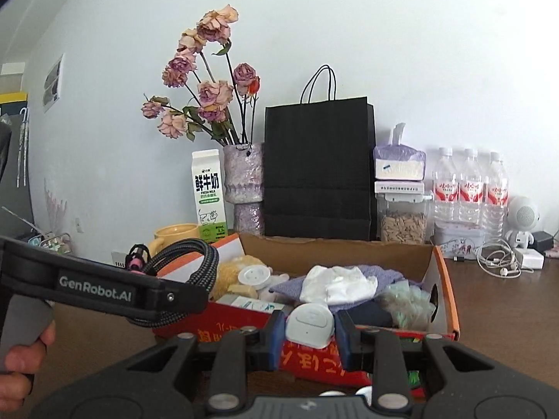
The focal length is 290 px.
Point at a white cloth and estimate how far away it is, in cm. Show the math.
Pixel: (338, 285)
Endpoints: (302, 284), (377, 287)
Span in the image = sqrt((377 - 302)**2 + (287 - 284)**2) = 75 px
True span ~ 7.5 cm
Distance = focal length * true span / span in the image = 290 * 7.5 / 75 = 29.0 cm
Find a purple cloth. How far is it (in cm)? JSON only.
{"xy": [290, 288], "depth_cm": 30.5}
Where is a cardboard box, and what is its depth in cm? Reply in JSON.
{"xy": [421, 264], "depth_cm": 39.9}
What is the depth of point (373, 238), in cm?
64.6
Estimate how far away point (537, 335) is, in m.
0.262
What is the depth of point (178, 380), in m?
0.065
